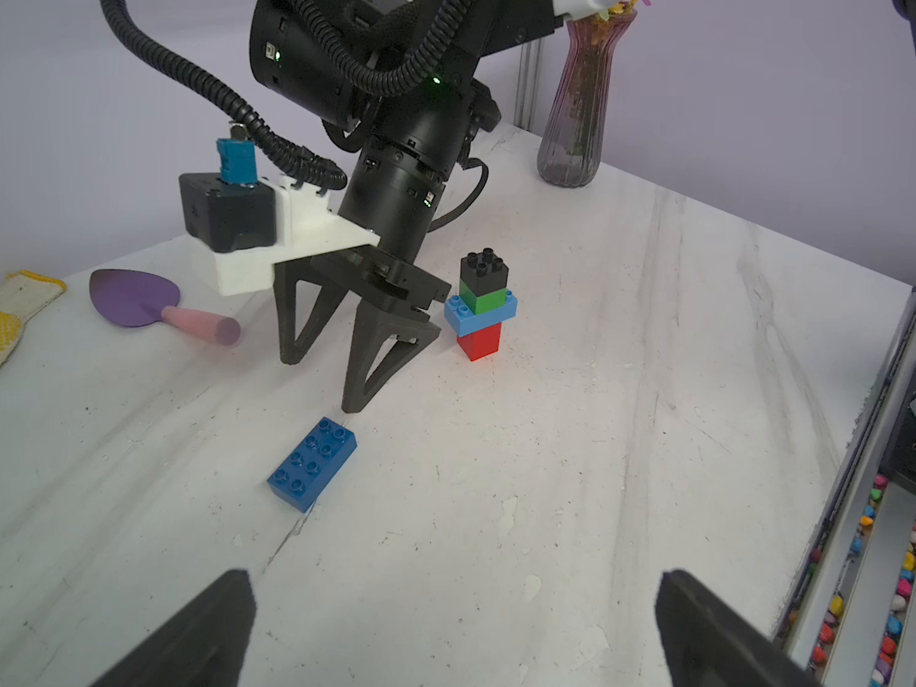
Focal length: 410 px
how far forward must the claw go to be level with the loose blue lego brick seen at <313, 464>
0.186 meters

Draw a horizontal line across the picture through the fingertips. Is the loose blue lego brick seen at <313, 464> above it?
Yes

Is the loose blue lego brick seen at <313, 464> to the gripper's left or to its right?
Left

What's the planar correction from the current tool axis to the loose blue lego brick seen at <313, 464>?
Left 0.115 meters and down 0.122 meters

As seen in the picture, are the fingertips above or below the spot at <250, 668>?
Above

